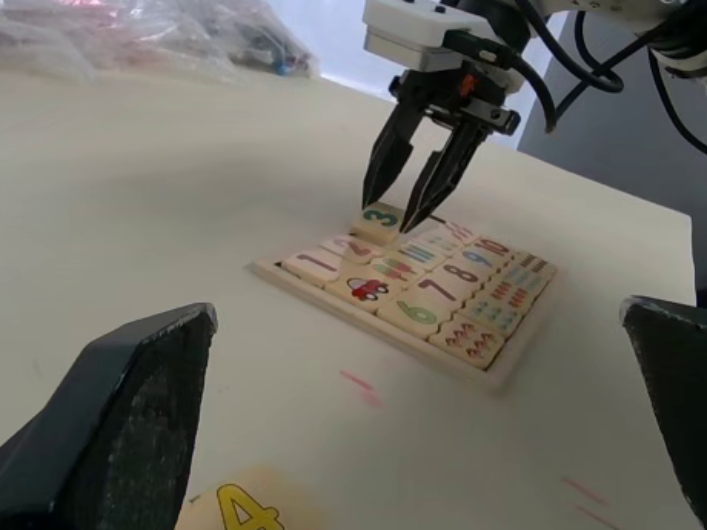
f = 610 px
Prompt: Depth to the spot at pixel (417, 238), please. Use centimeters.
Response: 38 centimeters

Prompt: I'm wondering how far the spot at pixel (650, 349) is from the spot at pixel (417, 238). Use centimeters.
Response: 29 centimeters

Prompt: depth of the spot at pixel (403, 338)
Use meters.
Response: 0.26 meters

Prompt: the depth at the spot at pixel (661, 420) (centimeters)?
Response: 9 centimeters

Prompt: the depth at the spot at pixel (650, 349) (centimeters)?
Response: 9 centimeters

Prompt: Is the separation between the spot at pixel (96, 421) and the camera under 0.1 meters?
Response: yep

